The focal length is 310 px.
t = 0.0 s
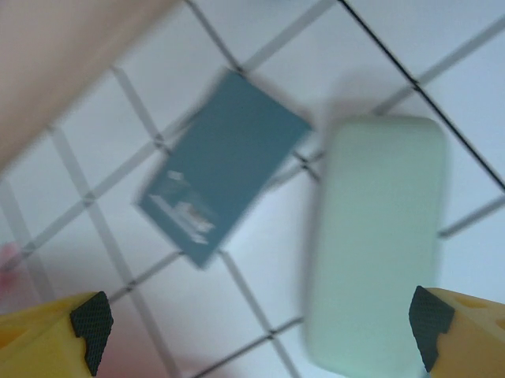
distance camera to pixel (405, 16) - 23.6 cm
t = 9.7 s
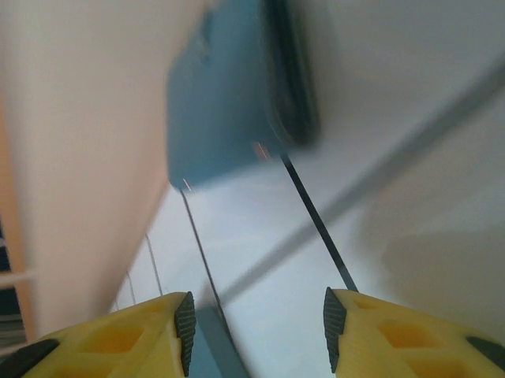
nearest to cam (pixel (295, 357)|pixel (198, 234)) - Pixel (295, 357)
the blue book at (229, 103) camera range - 13.7 cm
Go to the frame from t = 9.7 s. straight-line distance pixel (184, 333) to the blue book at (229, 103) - 9.4 cm
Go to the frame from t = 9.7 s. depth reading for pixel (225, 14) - 13.2 cm
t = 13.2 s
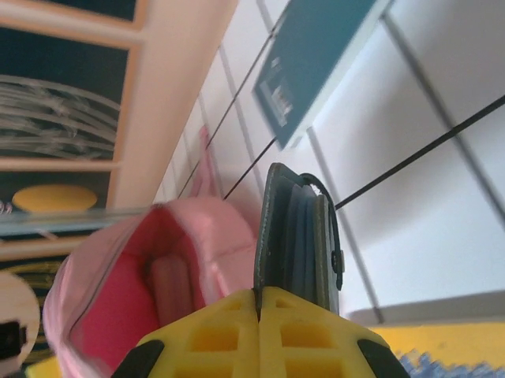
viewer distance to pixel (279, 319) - 7.0 cm
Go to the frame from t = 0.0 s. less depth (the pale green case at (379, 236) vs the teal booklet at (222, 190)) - The pale green case
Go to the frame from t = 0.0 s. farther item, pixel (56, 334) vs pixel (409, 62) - Pixel (409, 62)
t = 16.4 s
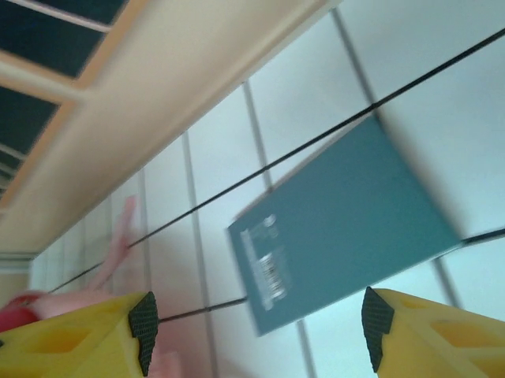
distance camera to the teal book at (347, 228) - 19.6 cm
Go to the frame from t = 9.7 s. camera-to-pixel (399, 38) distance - 9.0 cm
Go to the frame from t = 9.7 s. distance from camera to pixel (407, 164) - 9.0 cm
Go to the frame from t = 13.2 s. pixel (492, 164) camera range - 15.6 cm
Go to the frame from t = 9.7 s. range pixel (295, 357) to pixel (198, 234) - 10.1 cm
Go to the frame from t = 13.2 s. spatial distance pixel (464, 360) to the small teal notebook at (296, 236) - 12.4 cm
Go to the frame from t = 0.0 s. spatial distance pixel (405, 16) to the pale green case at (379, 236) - 17.3 cm
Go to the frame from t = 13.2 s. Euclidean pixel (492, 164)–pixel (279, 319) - 15.0 cm
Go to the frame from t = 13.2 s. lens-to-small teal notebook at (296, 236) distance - 10.8 cm
